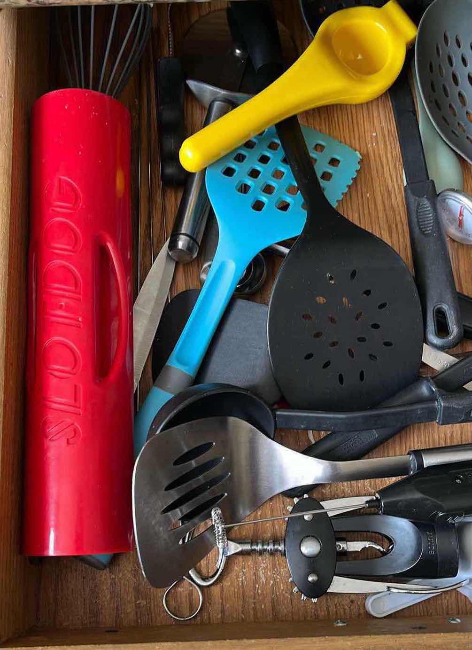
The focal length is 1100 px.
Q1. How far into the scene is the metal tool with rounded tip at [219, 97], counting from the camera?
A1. 29.3in

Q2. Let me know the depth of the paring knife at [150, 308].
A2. 28.3in

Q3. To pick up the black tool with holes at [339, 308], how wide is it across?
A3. 3.8in

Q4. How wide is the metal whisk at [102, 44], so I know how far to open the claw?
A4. 2.5in

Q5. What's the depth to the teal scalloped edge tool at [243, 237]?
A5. 28.2in

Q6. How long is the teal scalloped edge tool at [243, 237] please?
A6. 12.4in

